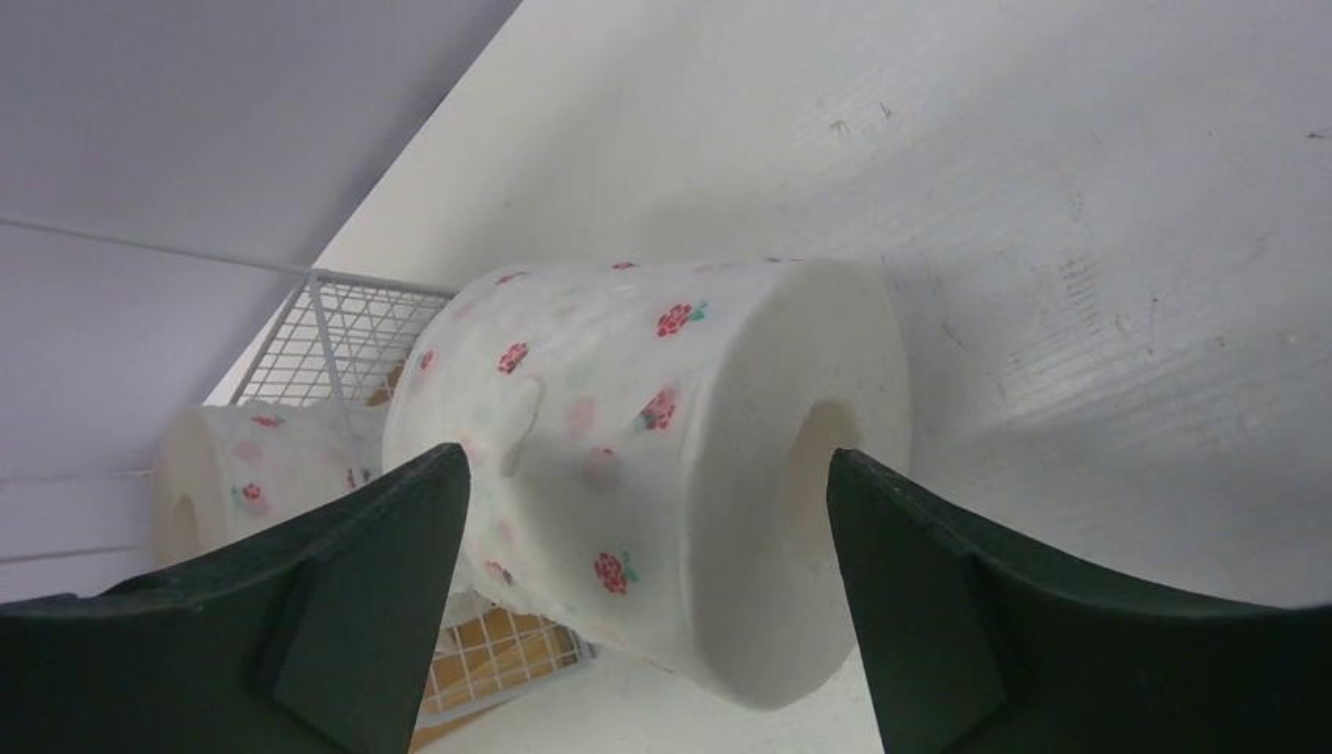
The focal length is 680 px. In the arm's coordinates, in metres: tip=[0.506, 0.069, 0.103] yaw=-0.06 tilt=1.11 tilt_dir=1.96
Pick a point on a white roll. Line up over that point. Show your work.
White roll: pixel (649, 393)
Going straight down, the gripper lands at: (647, 459)
Offset right in the image ≈ 0.015 m
Offset up in the image ≈ 0.014 m
Image right, in the arm's axes = (cos(yaw), sin(yaw)) = (cos(-0.06), sin(-0.06)) = (0.998, -0.060)
Image up, in the arm's axes = (-sin(yaw), cos(yaw)) = (0.060, 0.998)
Move = offset right * image right + offset up * image up = 0.015 * (0.998, -0.060) + 0.014 * (0.060, 0.998) = (0.016, 0.013) m
Target = tip + move = (0.506, 0.069) + (0.016, 0.013) = (0.522, 0.082) m
Length of the move = sqrt(0.016^2 + 0.013^2) = 0.021 m
Lined up before moving (within 0.02 m)? 0.021 >= 0.02, so no
